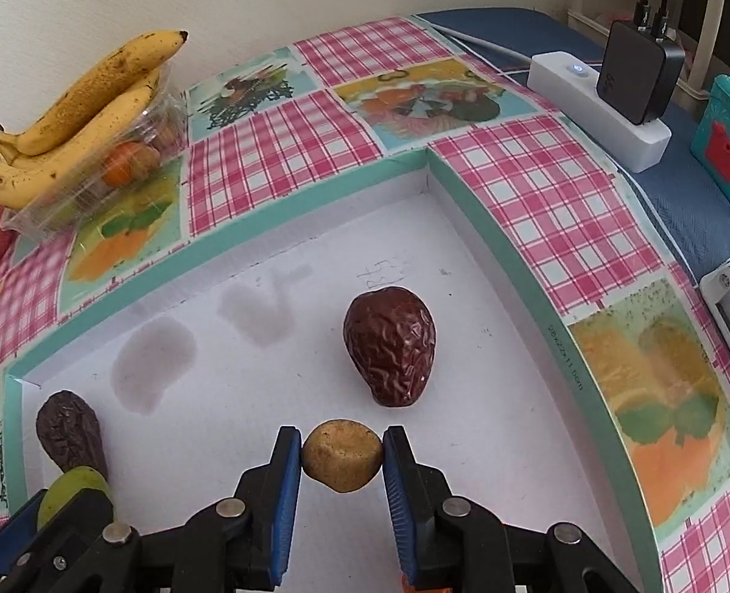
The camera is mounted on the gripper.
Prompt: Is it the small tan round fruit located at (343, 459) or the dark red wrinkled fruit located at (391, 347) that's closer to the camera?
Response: The small tan round fruit

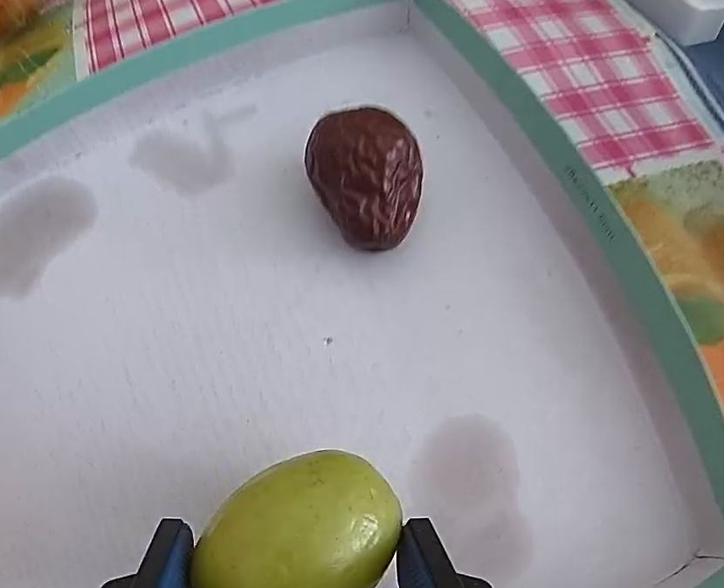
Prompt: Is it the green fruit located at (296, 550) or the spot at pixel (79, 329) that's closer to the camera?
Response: The green fruit located at (296, 550)

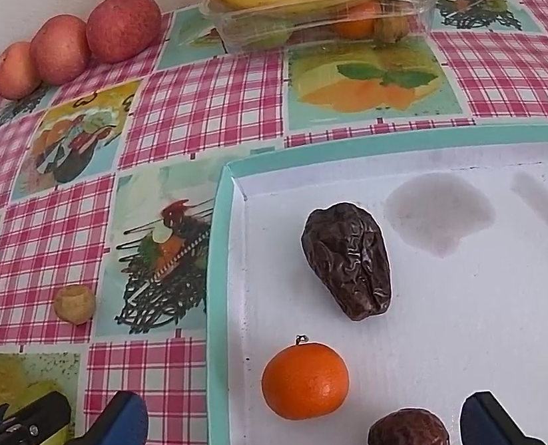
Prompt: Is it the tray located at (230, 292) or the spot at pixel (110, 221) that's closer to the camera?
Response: The tray located at (230, 292)

